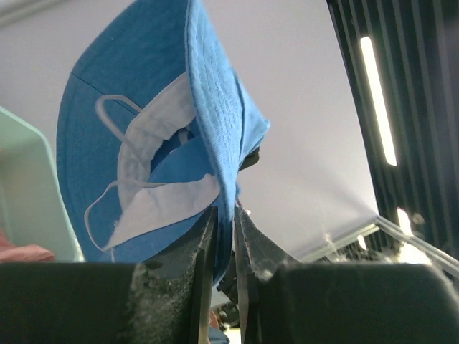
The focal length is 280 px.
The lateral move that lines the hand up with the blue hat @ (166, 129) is 0.045 metres to the left.
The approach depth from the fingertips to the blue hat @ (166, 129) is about 0.079 metres.
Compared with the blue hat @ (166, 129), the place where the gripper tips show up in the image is lower.
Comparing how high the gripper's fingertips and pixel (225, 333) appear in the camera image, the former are higher.
